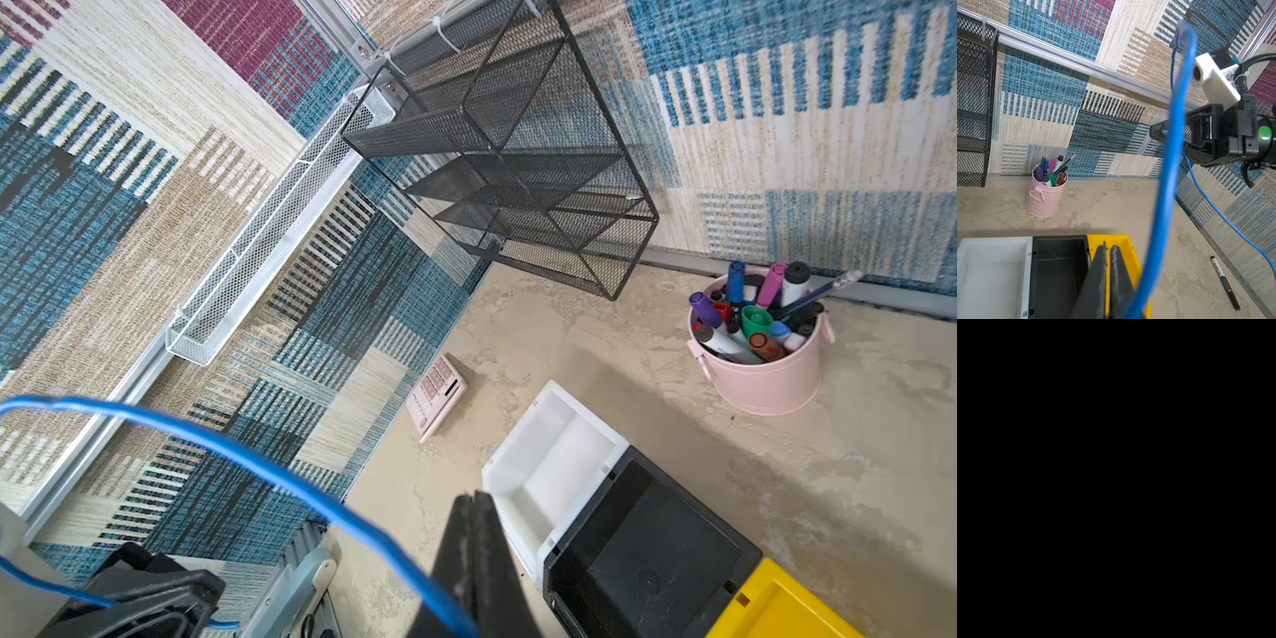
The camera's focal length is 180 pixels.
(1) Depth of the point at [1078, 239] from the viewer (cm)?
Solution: 41.5 cm.
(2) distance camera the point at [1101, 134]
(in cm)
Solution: 66.5 cm.
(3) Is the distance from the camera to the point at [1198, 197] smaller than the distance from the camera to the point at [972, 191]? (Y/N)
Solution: N.
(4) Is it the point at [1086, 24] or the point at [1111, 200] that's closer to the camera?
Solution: The point at [1086, 24].
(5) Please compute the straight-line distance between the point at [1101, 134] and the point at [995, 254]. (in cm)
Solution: 44.9 cm.
